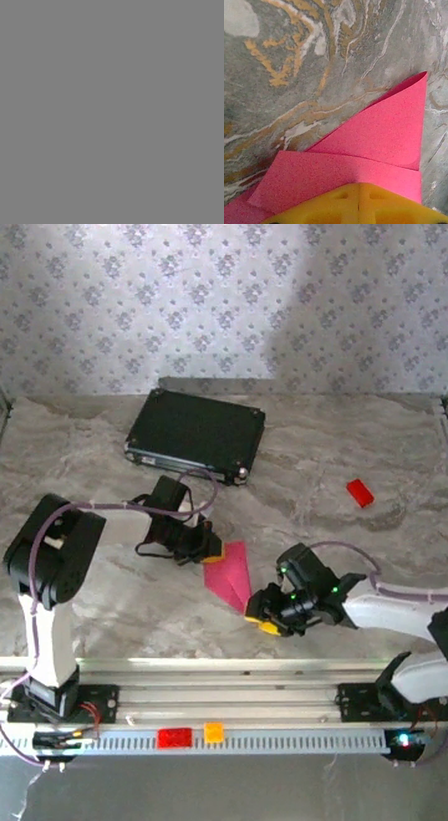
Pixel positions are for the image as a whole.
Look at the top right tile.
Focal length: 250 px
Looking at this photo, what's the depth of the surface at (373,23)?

Roughly 7.2 centimetres.

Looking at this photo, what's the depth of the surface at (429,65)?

Roughly 10.8 centimetres.

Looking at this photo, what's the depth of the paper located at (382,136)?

Roughly 9.1 centimetres.

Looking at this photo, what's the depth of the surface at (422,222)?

Roughly 6.3 centimetres.

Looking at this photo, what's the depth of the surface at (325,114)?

Roughly 7.1 centimetres.

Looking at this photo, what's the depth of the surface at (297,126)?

Roughly 6.5 centimetres.

